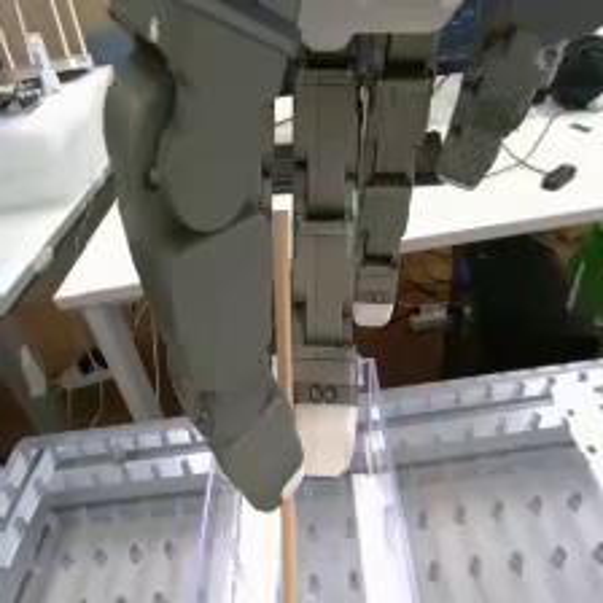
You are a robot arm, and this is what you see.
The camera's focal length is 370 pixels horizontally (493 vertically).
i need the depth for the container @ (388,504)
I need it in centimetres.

20.5 cm, roughly.

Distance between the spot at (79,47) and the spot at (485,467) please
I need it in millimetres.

My estimate is 2859 mm.

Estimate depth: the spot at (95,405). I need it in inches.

Depth: 55.0 in.

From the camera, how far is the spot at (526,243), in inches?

Looks like 38.0 in.

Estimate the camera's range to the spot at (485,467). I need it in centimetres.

Roughly 26.5 cm.

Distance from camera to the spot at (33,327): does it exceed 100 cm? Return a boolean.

true

